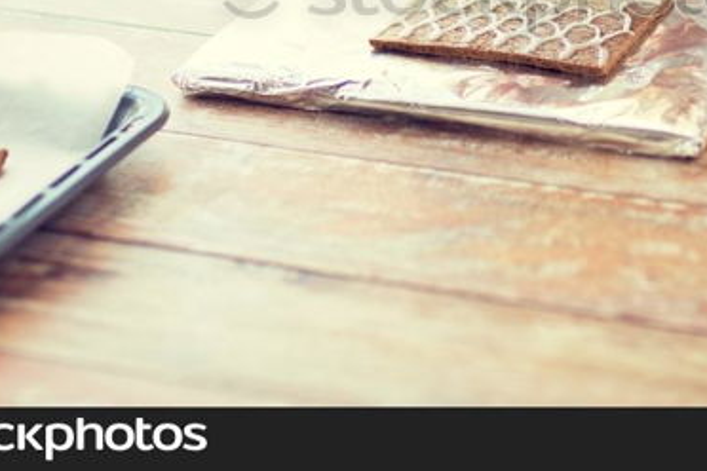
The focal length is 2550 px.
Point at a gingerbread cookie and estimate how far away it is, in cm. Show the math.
Position in the image: (529, 19)
Endpoints: (373, 38), (658, 23)
Span in the image = √((658 - 373)² + (38 - 23)²) = 285 px
True span ≈ 14.2 cm
Distance from the camera = focal length × true span / span in the image = 2550 × 14.2 / 285 = 127.1 cm
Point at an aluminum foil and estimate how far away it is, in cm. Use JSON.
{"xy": [493, 95], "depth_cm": 120.1}
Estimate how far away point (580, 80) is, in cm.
121.5
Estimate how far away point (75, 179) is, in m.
1.135
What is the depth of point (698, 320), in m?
1.049
